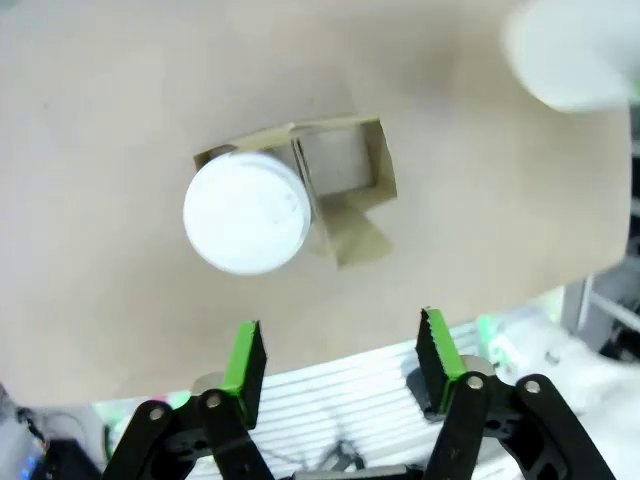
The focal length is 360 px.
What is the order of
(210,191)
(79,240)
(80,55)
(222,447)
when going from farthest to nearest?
(79,240), (80,55), (210,191), (222,447)

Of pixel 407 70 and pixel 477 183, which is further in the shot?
pixel 477 183

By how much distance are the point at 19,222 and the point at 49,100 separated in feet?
0.56

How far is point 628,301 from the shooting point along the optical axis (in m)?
1.80

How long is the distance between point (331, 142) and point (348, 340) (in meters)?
0.27

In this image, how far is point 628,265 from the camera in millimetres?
1713

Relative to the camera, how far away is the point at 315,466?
753mm

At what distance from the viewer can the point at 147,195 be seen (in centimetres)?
39.4

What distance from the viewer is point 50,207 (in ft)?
1.24

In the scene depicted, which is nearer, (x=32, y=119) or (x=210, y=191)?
(x=210, y=191)

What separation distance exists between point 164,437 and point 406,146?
0.41 meters

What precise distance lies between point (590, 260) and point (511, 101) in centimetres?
33.6

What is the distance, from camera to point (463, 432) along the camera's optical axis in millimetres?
78

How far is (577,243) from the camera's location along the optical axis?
508 mm

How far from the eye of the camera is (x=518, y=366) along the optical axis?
0.62 metres

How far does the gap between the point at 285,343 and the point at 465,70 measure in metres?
0.43

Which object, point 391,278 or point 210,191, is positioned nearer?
point 210,191

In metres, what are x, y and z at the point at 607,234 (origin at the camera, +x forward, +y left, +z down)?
(0.516, -0.526, -0.020)

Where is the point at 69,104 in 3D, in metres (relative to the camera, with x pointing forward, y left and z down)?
(0.344, 0.305, -0.172)

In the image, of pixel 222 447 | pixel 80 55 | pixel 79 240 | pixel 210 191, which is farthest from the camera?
pixel 79 240

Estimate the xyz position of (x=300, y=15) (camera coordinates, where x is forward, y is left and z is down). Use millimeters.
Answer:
(356, 22, -262)

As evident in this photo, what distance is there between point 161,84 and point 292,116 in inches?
6.21

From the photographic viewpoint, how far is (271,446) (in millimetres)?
713
